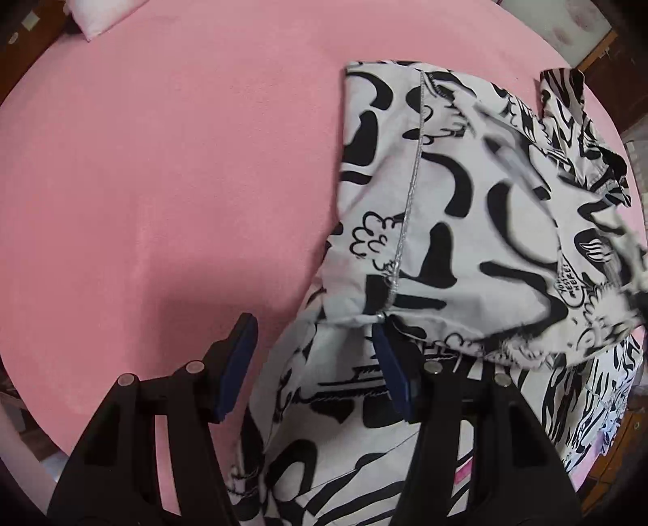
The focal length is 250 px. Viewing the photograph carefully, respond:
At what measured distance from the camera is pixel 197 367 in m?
0.073

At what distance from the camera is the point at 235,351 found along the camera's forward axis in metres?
0.088

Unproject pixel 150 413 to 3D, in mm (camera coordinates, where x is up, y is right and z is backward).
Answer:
(-53, -59, -57)

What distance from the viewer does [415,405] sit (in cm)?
6.6

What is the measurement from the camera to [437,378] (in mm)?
70

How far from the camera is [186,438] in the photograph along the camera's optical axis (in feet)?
0.138

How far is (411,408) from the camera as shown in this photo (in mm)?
66

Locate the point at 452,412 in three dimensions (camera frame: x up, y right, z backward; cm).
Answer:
(-4.4, 3.7, -5.3)

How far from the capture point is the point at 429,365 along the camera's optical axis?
7.8cm

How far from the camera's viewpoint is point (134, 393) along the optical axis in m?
0.055

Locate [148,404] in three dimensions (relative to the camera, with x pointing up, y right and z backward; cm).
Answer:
(-4.9, -5.8, -5.7)

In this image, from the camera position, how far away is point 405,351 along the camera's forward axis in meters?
0.091
